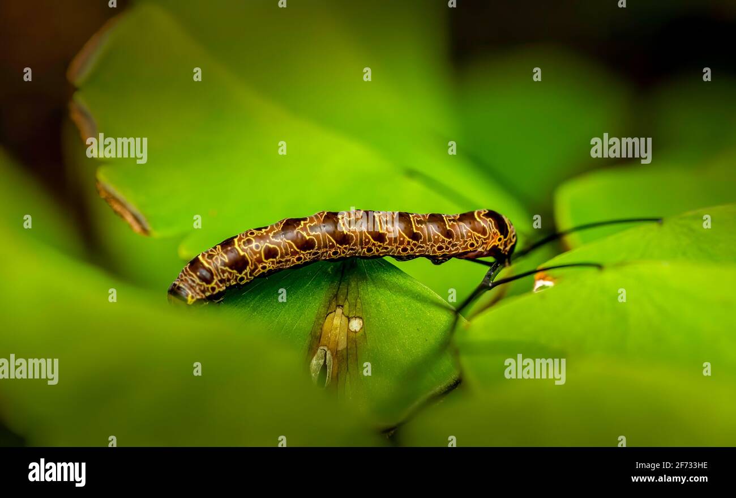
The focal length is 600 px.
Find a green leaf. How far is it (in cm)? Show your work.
Pixel: (360, 330)
Endpoints: (254, 281), (455, 377)
Size in the image = √((455 - 254)² + (377 - 281)²) = 223 px
Physical size ≈ 2.1 cm
Depth = focal length · physical size / size in the image = 600 · 2.1 / 223 = 5.7 cm
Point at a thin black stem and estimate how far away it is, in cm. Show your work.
Pixel: (578, 228)
Endpoints: (514, 255), (661, 218)
Size in the image = √((661 - 514)² + (255 - 218)²) = 152 px
Physical size ≈ 1.6 cm
Depth = focal length · physical size / size in the image = 600 · 1.6 / 152 = 6.3 cm
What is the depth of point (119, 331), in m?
0.055
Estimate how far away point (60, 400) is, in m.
0.056
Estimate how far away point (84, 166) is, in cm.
6.5
